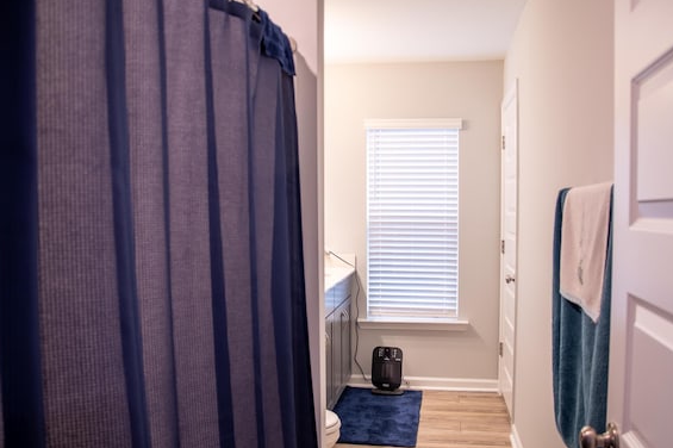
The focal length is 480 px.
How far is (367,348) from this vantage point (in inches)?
161

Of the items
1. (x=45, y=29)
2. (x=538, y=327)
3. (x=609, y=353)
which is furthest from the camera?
(x=538, y=327)

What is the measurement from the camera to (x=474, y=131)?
3.91 metres

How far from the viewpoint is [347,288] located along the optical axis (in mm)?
3810

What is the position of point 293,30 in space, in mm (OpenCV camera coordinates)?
(-149, -680, 1711)

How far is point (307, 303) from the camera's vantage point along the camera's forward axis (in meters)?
1.79

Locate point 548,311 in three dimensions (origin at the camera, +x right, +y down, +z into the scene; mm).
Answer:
(935, 386, 2100)

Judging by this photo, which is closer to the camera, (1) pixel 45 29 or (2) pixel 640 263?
(1) pixel 45 29

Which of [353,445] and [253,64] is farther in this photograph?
[353,445]

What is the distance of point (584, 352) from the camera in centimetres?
127

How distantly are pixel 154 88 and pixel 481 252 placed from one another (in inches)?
136

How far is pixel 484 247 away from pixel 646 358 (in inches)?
127

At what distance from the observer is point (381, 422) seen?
335 centimetres

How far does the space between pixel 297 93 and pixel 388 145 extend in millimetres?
2360

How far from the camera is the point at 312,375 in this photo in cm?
180

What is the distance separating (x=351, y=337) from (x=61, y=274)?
11.5 ft

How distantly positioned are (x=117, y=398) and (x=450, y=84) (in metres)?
3.71

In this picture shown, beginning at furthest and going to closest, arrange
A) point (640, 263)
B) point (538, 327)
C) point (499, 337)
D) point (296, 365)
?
point (499, 337) → point (538, 327) → point (296, 365) → point (640, 263)

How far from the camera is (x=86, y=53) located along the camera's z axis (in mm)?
698

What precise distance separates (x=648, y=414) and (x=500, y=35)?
3045 millimetres

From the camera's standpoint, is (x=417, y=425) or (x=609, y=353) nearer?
(x=609, y=353)

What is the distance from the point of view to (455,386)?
3.98 m

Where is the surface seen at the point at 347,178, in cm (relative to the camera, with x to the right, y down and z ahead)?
(9, -39, 410)
